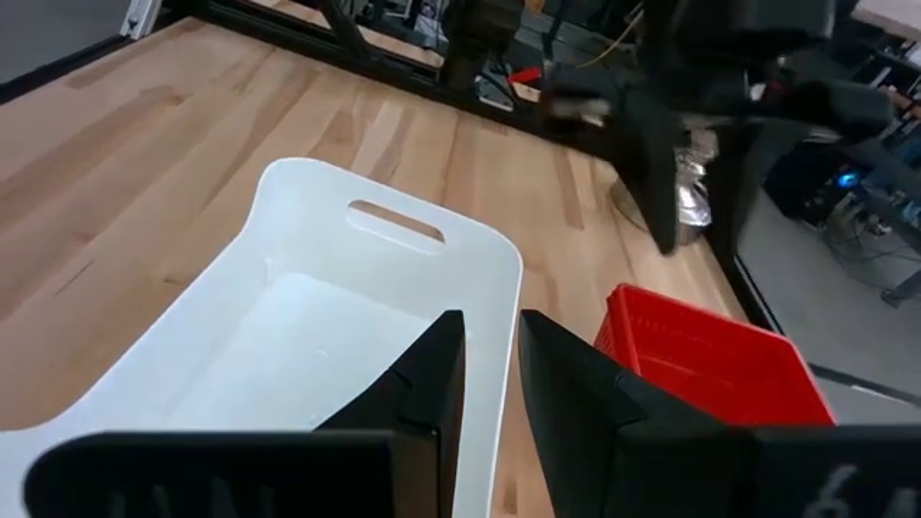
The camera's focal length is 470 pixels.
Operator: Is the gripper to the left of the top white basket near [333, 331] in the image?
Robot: no
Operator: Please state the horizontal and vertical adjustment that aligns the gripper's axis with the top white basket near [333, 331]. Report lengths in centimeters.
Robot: 8.6 centimeters to the left and 8.6 centimeters down
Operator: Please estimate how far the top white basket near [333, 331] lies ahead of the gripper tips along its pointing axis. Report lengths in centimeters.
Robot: about 15.5 centimeters
